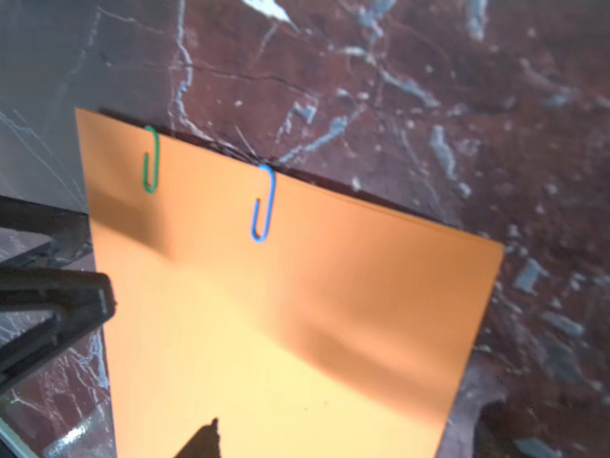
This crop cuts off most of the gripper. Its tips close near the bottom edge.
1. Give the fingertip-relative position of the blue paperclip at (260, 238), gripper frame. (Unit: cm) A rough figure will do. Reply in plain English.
About 3 cm left, 4 cm up and 4 cm forward.
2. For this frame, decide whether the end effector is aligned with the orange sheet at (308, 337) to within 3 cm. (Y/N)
Y
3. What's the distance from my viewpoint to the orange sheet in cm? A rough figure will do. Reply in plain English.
Maybe 11 cm.
